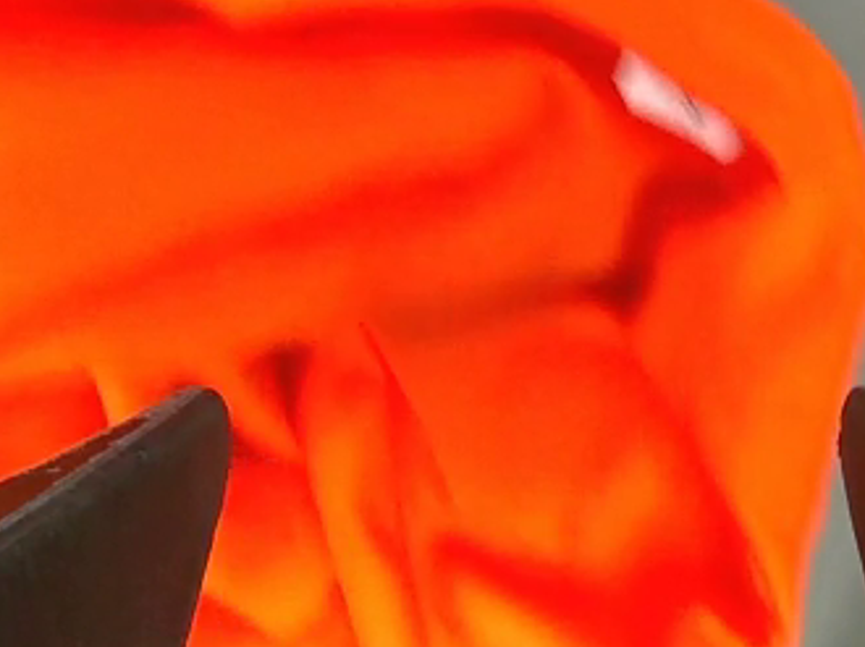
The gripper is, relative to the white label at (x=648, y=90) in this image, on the left.
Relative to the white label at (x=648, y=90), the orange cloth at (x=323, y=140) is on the left in the image.
